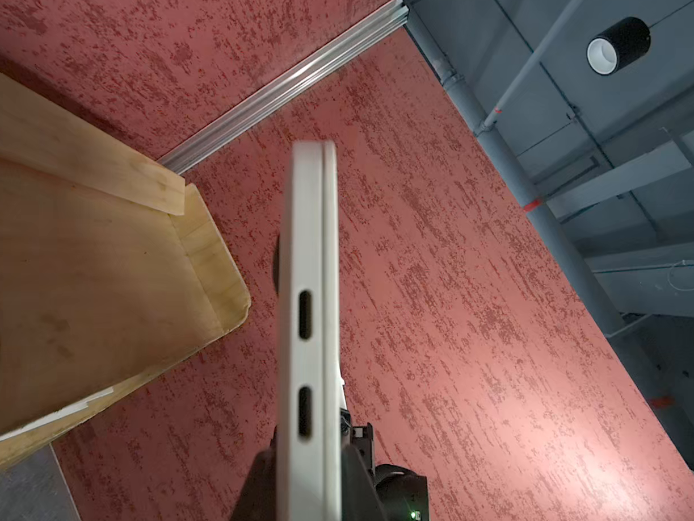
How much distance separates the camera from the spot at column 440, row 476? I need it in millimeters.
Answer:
679
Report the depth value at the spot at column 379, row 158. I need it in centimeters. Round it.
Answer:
72
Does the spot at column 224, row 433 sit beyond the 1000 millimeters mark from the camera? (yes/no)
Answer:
No.
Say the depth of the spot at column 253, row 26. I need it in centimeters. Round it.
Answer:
54
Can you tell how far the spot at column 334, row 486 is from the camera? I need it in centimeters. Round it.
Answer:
6
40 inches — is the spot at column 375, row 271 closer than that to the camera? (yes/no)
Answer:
Yes.
